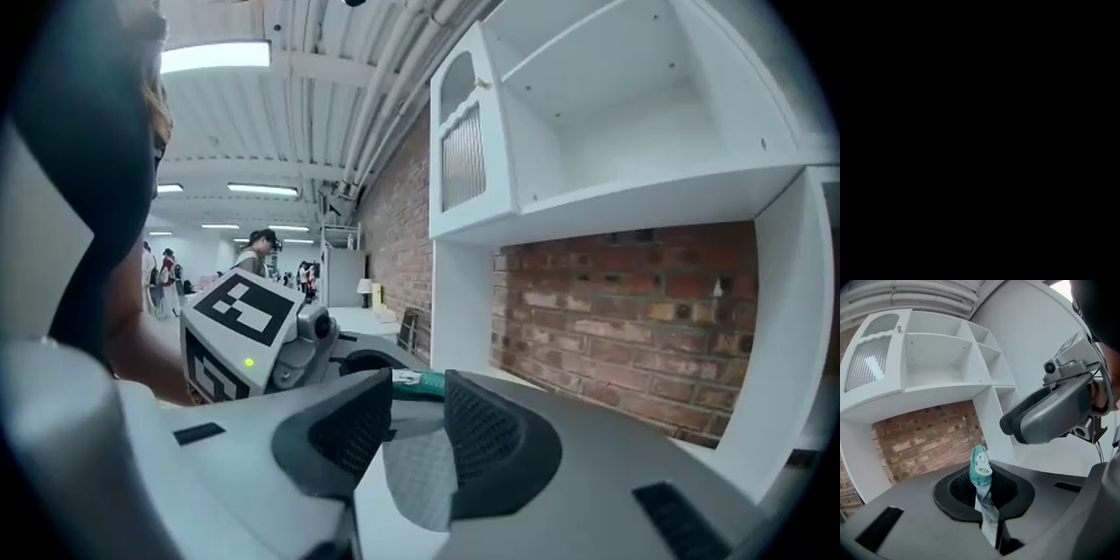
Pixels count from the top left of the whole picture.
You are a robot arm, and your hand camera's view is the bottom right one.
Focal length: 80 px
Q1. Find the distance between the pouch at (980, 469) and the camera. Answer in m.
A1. ~0.080 m.

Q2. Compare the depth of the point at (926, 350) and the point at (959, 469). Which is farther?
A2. The point at (926, 350).

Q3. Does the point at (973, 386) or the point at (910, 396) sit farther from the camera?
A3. The point at (973, 386).

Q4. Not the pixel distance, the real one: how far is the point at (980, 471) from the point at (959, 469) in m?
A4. ~0.023 m.

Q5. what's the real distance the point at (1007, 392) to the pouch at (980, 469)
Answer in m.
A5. ~0.682 m.

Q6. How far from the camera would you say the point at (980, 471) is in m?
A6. ~0.078 m.

